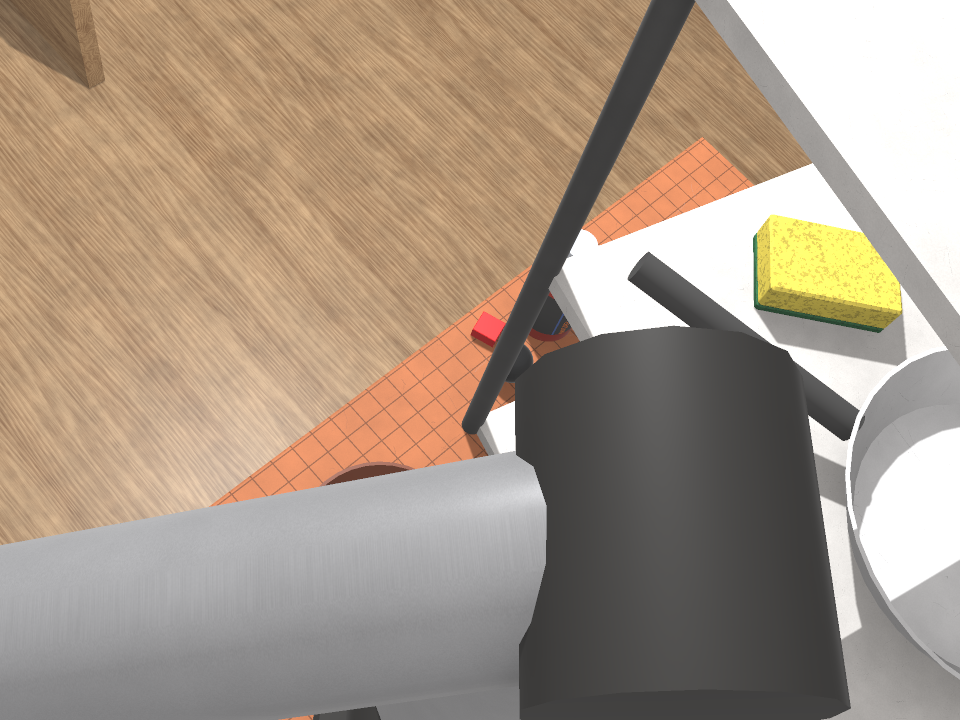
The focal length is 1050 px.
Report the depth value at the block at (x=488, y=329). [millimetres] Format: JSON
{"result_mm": 1007}
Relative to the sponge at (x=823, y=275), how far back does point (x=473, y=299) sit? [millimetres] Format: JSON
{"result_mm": 1290}
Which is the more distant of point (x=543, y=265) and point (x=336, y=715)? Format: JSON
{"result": "point (x=336, y=715)"}
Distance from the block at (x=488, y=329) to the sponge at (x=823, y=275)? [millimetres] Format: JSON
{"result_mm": 367}
